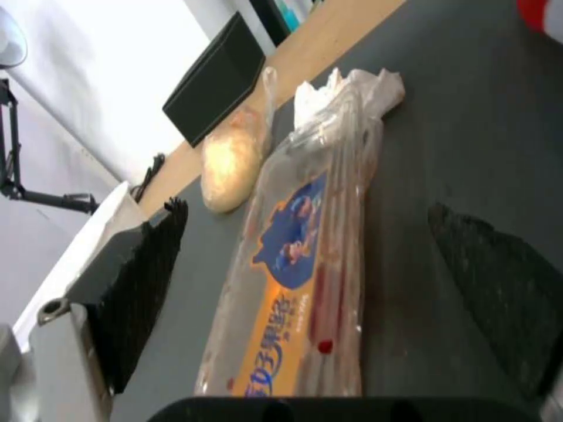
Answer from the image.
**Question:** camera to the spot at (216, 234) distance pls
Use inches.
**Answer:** approximately 13.3 inches

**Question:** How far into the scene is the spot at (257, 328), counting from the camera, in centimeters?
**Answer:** approximately 15.3 centimeters

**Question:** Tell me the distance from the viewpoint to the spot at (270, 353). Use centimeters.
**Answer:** approximately 13.9 centimeters

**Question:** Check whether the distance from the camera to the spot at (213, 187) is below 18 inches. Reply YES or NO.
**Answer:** YES

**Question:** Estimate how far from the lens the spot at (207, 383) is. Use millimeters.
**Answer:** approximately 154 millimeters

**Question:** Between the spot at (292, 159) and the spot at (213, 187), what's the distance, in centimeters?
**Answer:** approximately 12.6 centimeters

